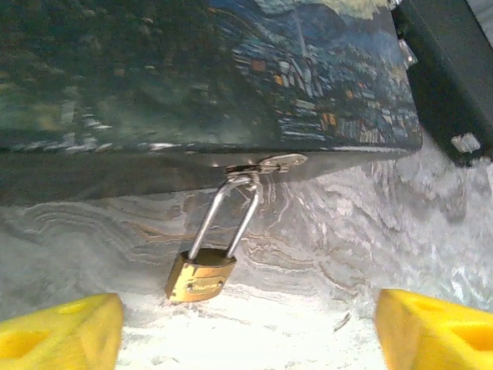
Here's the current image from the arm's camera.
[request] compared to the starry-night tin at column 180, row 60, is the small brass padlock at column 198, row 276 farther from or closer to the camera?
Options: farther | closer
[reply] farther
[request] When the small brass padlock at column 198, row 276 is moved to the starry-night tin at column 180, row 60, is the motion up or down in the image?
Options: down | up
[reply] up
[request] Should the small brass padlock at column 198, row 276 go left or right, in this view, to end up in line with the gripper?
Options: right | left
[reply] right
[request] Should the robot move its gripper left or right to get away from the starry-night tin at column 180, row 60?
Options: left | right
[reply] right
